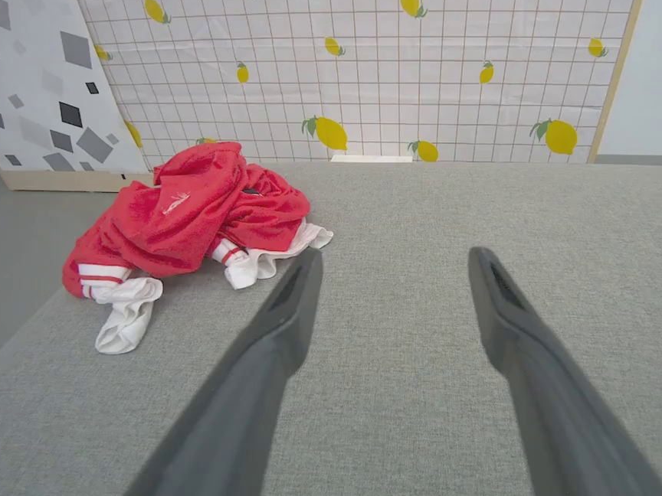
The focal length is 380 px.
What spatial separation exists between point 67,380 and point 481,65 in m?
0.90

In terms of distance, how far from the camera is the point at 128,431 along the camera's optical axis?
0.774ft

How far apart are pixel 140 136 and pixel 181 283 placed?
94.9 centimetres

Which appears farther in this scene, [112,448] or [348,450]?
[112,448]

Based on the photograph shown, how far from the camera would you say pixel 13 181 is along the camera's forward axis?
1.32 metres

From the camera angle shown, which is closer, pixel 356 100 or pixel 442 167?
pixel 442 167

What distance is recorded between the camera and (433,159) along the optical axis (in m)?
0.97

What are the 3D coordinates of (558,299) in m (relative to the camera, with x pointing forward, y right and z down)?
(0.251, 0.165, 0.038)

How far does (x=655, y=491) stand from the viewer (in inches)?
1.77

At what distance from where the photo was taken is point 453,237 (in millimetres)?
321

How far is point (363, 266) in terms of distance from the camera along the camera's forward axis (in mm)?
306

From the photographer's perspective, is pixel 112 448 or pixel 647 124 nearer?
pixel 112 448

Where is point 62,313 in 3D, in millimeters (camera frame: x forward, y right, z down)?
(334, -221, 54)

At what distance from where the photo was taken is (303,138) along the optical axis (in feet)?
3.30

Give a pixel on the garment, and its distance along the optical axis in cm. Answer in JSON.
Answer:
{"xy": [189, 216], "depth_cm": 29.0}

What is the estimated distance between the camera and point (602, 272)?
0.27 meters

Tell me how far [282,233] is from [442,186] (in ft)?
0.63

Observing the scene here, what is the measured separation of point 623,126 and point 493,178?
0.90 meters
